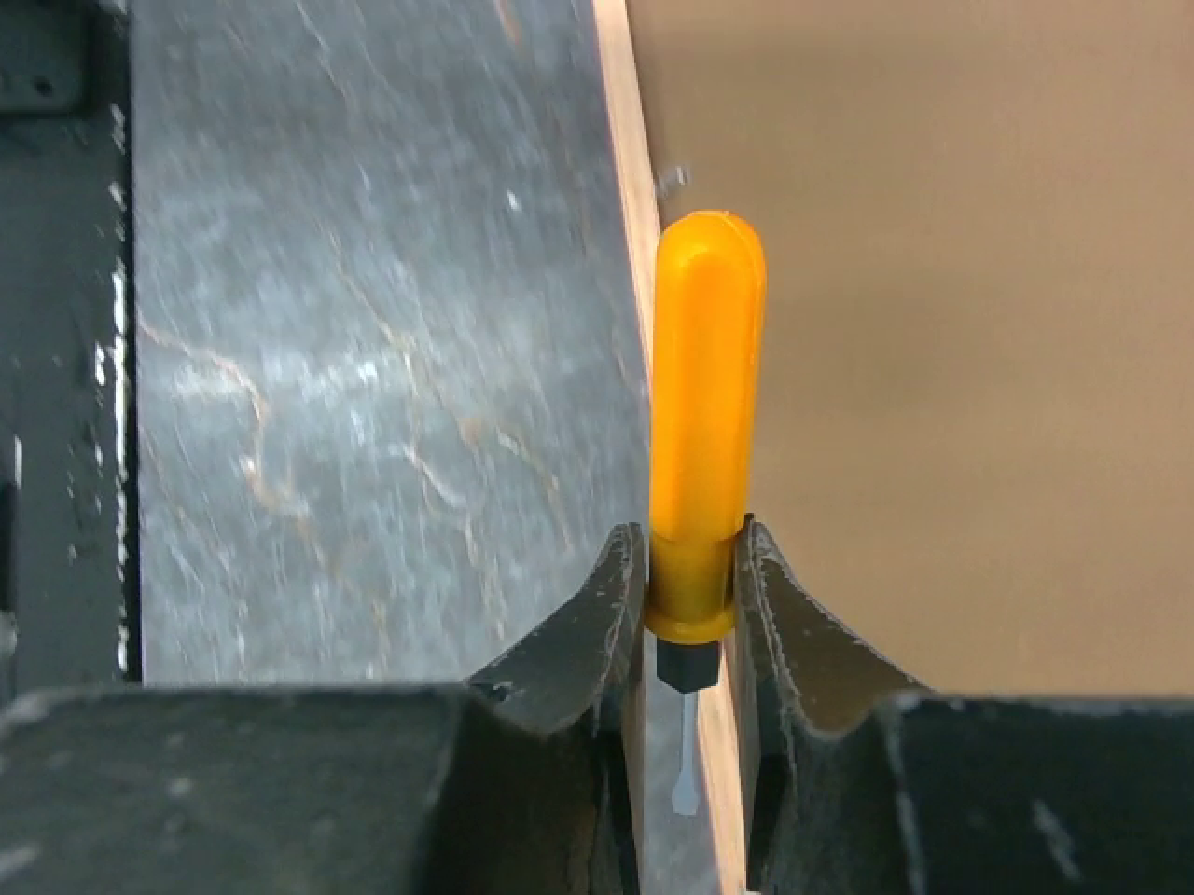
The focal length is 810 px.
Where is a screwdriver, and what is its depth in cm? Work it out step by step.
Pixel: (706, 411)
Edges: (650, 509), (743, 513)
Apparent span = sqrt((743 - 650)**2 + (513 - 509)**2) = 93 px
Actual span ~ 1.5 cm
Depth = focal length * actual span / apparent span = 810 * 1.5 / 93 = 13.1 cm
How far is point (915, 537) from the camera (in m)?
0.36
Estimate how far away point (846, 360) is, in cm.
36.9
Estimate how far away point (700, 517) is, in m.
0.13
